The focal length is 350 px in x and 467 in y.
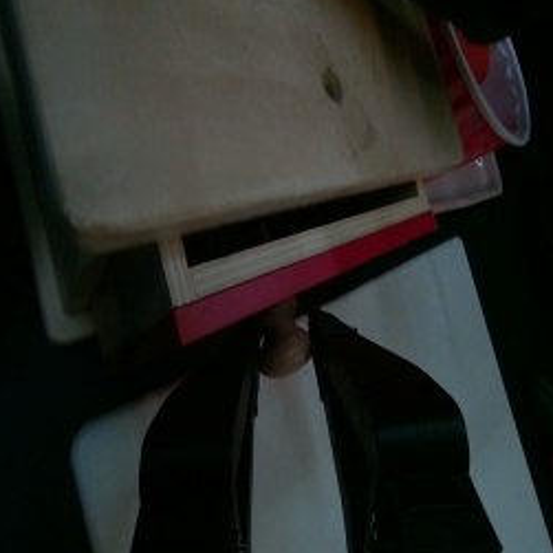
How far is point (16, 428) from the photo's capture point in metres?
0.128

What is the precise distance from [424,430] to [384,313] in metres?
0.187

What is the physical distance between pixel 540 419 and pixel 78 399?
0.428 metres

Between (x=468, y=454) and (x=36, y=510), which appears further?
(x=36, y=510)

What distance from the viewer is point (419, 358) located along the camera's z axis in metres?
0.269

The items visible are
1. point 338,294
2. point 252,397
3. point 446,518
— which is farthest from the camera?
point 338,294

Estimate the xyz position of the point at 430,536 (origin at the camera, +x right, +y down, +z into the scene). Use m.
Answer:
(0.030, 0.037, 0.065)

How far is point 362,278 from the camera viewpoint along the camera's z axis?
24.6 centimetres

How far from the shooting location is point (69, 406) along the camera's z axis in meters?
0.138

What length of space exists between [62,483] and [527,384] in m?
0.422

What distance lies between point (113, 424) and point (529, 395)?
0.406 meters

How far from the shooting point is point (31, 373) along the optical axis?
0.438 feet

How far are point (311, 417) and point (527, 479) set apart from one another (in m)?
0.266

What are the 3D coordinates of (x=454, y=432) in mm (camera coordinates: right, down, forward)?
(38, 25, 73)

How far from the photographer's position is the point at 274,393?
18.9 cm

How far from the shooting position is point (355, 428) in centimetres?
8.7

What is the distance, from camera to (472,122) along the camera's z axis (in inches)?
6.92

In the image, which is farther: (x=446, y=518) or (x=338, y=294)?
(x=338, y=294)

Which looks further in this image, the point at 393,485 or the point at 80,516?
the point at 80,516

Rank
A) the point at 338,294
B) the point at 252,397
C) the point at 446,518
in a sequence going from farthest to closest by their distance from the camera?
the point at 338,294 > the point at 252,397 > the point at 446,518

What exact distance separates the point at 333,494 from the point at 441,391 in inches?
5.36

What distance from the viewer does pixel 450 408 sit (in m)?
0.075

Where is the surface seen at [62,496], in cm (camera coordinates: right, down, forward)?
(-8.3, 6.4, 13.2)
